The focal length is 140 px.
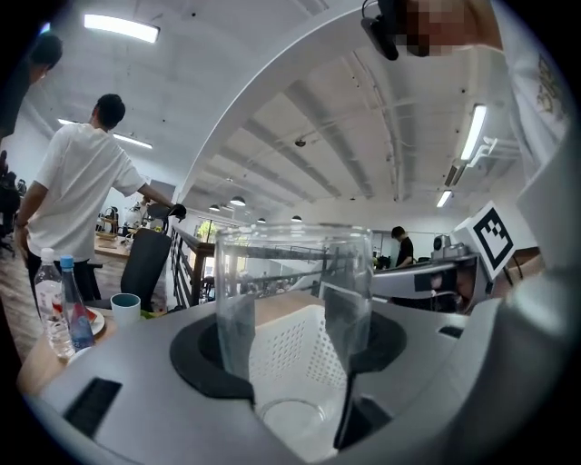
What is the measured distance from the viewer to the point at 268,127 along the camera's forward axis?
9.522 ft

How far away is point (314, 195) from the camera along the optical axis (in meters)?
6.83

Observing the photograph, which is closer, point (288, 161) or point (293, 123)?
point (293, 123)

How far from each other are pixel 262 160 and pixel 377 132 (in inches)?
136.73

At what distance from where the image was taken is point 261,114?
250.4 centimetres

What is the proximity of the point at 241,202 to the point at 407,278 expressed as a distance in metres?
4.53

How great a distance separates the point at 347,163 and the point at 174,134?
5.17 m

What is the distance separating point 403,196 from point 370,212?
4.967ft

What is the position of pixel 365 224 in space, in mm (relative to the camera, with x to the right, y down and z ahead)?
(3308, -222, 5488)

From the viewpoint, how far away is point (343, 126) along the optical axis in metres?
2.42

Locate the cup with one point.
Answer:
[295, 310]

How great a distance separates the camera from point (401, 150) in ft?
7.79

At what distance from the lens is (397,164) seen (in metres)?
2.74

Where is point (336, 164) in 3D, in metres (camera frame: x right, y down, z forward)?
(1.527, -2.103, 4.054)

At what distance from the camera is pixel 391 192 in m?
4.62

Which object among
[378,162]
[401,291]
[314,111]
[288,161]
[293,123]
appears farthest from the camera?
[288,161]

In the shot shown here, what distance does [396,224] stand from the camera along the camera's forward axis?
476.2 cm

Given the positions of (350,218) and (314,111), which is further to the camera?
(350,218)
